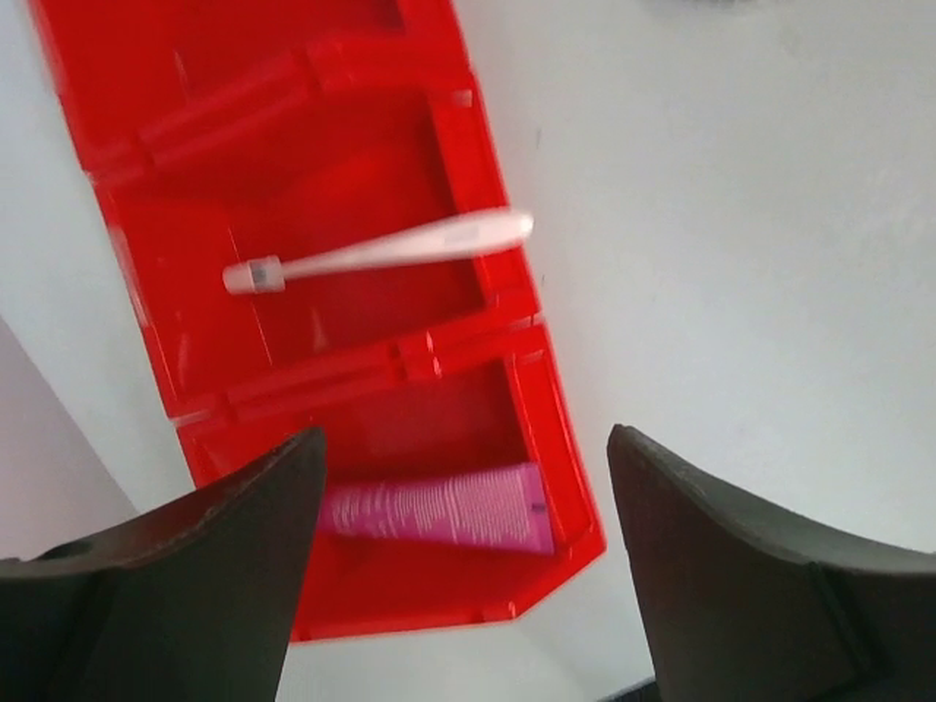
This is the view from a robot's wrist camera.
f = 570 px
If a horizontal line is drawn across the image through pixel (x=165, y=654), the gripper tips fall above it.
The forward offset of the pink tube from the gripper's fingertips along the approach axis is 1.5 inches.
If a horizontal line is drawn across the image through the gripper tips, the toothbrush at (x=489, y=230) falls above it.
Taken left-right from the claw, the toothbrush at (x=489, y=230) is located 0.4 inches right.
